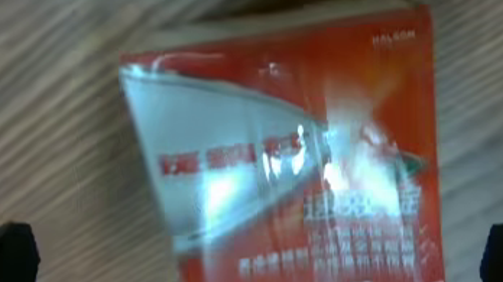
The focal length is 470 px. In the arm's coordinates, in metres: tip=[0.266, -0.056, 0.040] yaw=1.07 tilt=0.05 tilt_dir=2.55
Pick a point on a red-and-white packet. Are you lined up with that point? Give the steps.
Red-and-white packet: pixel (284, 113)
Where the gripper would land: (252, 185)
Offset right in the picture ≈ 0.007 m
Offset up in the picture ≈ 0.020 m
Picture right, in the arm's axes = (cos(yaw), sin(yaw)) = (cos(1.07), sin(1.07)) = (0.480, 0.877)
Picture up, in the arm's axes = (-sin(yaw), cos(yaw)) = (-0.877, 0.480)
Move = offset right · picture right + offset up · picture up = 0.007 · (0.480, 0.877) + 0.020 · (-0.877, 0.480) = (-0.014, 0.016) m
New position = tip + move = (0.266, -0.056) + (-0.014, 0.016) = (0.252, -0.040) m
Length of the move = √((-0.014)² + 0.016²) = 0.021 m
Lined up (within 0.02 m)? 0.021 ≥ 0.02, so no
